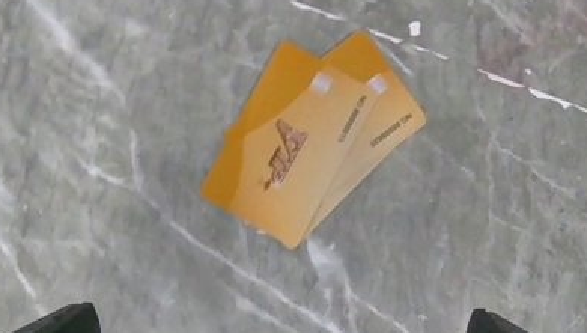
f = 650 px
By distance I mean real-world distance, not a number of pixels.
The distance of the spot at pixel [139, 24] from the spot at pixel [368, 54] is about 4.4 inches.
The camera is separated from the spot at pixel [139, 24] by 12.8 inches.
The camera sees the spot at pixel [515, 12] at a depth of 13.1 inches.
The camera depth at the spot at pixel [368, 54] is 12.8 inches.
